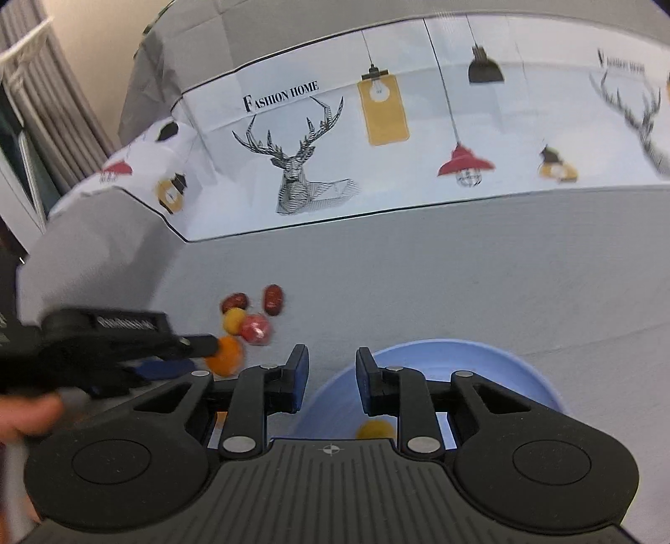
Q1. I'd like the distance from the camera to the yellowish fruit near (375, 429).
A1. 7.6 in

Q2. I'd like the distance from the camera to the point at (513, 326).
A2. 9.0 in

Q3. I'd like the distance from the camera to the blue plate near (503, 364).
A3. 7.6 in

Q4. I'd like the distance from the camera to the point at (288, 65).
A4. 16.3 in

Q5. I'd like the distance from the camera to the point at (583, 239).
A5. 10.0 in

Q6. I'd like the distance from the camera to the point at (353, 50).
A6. 15.2 in

